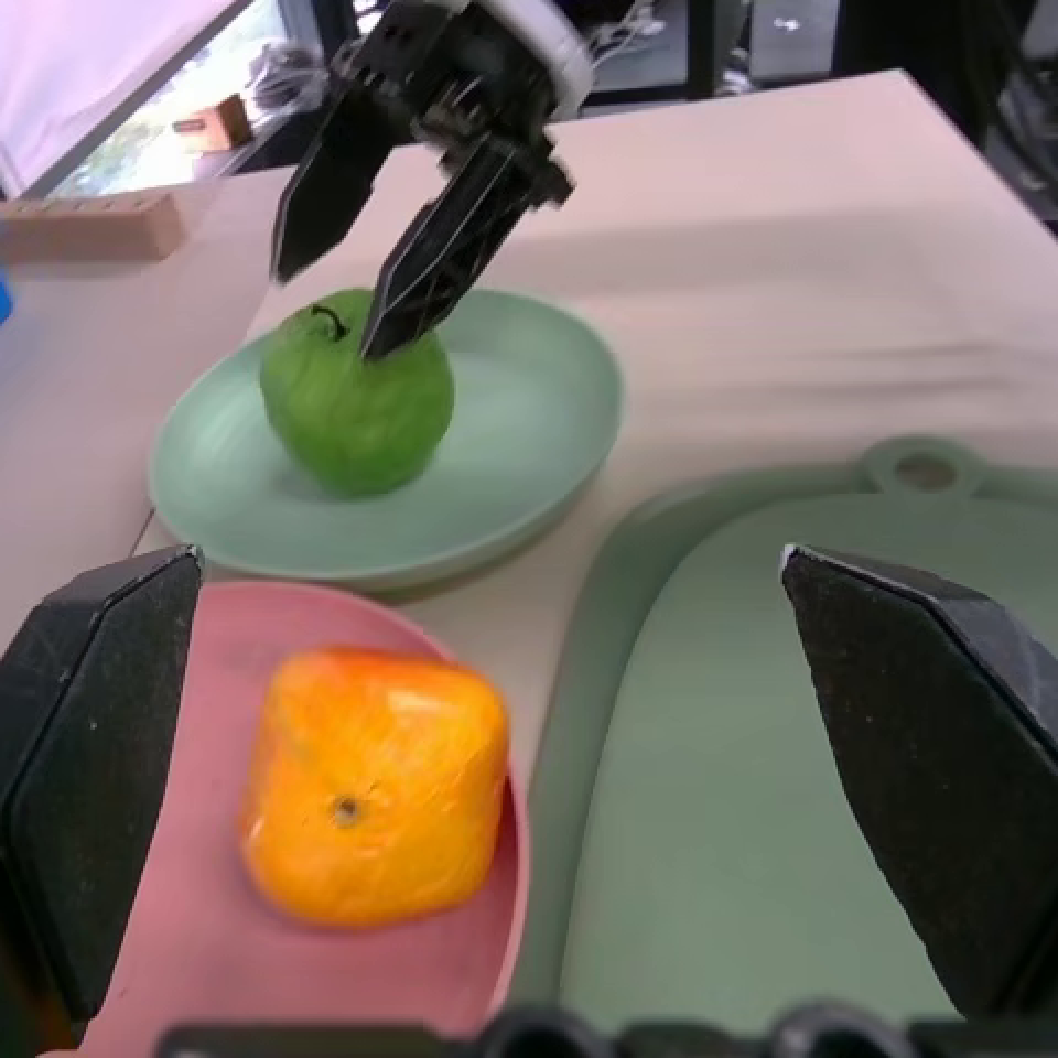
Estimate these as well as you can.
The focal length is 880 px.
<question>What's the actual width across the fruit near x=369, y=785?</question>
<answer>Maybe 6.0 cm.</answer>
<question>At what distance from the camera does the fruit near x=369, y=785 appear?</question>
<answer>18.8 cm or so.</answer>
